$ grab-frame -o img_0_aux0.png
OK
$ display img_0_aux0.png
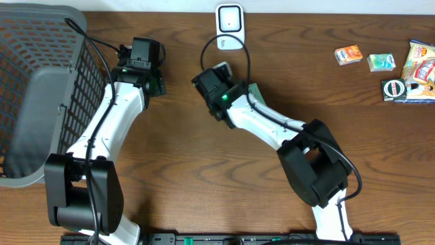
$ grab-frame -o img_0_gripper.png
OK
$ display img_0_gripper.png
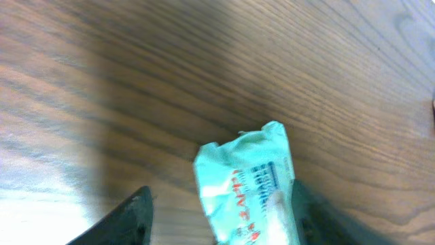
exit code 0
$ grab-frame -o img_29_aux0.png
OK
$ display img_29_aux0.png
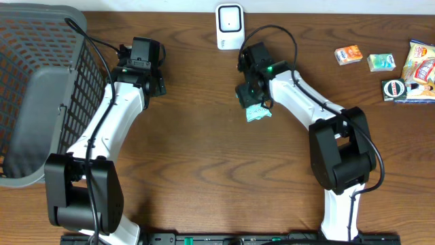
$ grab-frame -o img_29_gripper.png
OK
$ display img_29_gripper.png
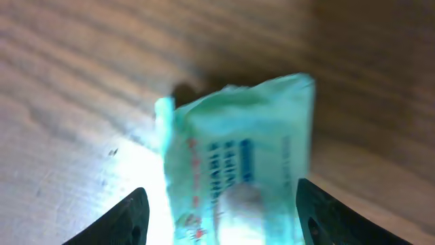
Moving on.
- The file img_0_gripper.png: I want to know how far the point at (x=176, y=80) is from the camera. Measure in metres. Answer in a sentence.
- Measured from the camera, the point at (x=176, y=80) is 0.144m away.
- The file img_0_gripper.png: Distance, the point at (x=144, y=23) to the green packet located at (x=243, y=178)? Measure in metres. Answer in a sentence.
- The green packet located at (x=243, y=178) lies at a distance from the point at (x=144, y=23) of about 0.113m.
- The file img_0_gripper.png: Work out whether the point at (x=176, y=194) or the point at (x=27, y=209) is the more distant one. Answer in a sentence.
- Comparing the point at (x=176, y=194) with the point at (x=27, y=209), the object at greater depth is the point at (x=176, y=194).
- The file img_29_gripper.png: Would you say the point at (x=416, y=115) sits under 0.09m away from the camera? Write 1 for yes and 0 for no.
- 0
